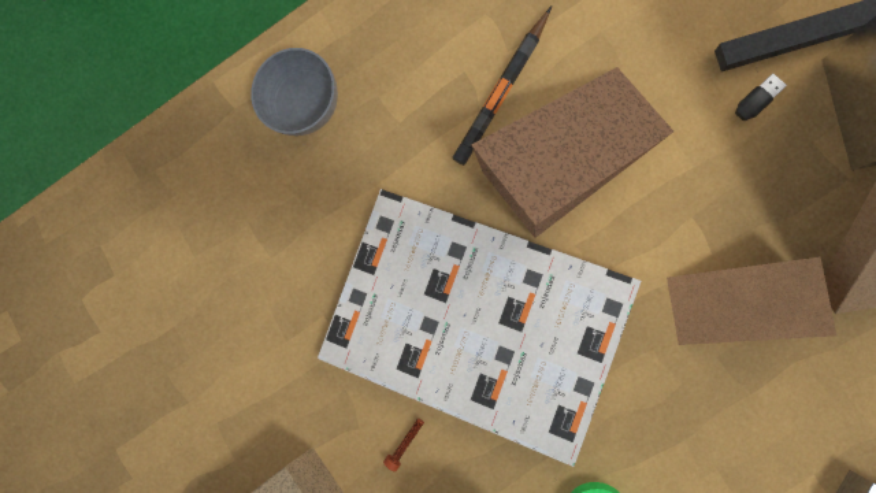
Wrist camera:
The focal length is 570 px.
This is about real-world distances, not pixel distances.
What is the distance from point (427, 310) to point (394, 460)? About 10.6 cm.
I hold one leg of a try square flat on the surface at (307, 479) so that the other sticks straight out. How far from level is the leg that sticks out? About 0°.
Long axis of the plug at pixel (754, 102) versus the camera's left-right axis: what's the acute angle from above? About 43°.
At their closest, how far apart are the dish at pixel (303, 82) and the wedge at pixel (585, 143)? About 11.5 cm.
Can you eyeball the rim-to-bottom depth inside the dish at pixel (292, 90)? About 2.3 cm.
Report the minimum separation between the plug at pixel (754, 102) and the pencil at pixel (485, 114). About 14.0 cm.
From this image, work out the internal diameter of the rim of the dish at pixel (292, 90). About 6.0 cm.
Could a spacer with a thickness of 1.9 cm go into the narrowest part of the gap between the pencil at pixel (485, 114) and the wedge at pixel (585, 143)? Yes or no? No.
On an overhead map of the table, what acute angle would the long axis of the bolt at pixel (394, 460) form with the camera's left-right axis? About 56°.
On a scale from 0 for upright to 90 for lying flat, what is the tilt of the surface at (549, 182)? About 57°.
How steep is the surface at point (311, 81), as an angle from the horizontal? About 0°.
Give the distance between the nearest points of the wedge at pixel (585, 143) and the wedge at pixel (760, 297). About 7.4 cm.
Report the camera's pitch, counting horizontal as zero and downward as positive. About 79°.
